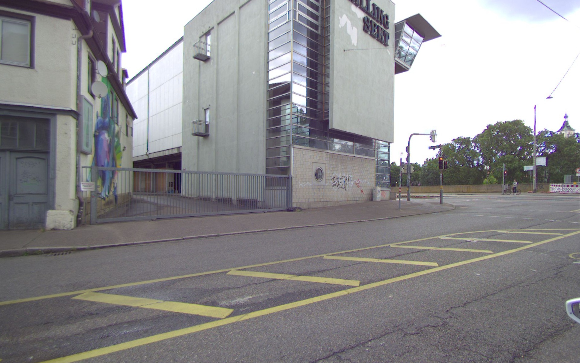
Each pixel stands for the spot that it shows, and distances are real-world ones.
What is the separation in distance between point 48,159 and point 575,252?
14146 millimetres

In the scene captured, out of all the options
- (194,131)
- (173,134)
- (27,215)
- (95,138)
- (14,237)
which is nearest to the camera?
(14,237)

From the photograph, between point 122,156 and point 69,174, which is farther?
point 122,156

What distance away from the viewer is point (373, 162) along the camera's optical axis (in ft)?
80.0

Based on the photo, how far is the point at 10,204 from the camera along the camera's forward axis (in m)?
9.07

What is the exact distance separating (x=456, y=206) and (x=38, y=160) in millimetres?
19834

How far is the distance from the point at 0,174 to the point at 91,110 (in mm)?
4176

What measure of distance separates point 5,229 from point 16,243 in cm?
257

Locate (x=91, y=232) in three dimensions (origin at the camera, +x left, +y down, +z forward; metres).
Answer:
(5.91, 1.38, 8.74)

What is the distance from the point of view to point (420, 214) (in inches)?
552

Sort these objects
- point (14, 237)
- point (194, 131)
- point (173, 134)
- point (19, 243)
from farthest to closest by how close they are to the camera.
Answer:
1. point (173, 134)
2. point (194, 131)
3. point (14, 237)
4. point (19, 243)

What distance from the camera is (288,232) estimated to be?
918 centimetres

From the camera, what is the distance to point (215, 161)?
23.4m

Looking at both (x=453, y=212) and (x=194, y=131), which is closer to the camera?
(x=453, y=212)

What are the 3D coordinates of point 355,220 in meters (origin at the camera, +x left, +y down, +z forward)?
(-2.60, 1.46, 12.18)

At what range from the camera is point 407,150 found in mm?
26260

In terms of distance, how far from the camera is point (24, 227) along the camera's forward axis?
30.0 ft

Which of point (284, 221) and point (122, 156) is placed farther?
point (122, 156)

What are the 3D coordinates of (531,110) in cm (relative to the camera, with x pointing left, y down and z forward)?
(-3187, -935, 3960)

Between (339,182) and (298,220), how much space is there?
939 centimetres

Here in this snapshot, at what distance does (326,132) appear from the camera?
20.0 meters

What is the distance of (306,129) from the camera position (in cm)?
2010

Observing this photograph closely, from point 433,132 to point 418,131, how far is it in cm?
366
